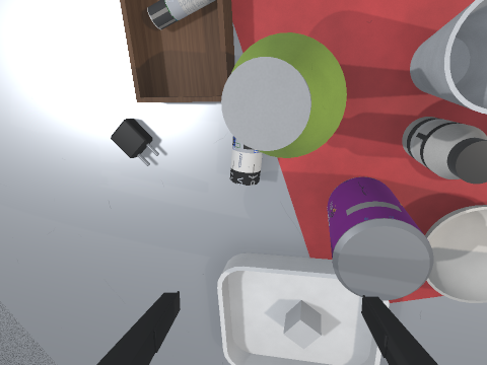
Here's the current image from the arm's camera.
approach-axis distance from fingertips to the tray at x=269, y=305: 20 centimeters.
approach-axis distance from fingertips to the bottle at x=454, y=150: 6 centimeters.
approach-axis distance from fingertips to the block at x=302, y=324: 16 centimeters.
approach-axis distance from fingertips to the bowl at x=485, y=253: 15 centimeters.
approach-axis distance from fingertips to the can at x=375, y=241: 5 centimeters.
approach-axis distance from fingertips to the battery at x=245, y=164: 14 centimeters.
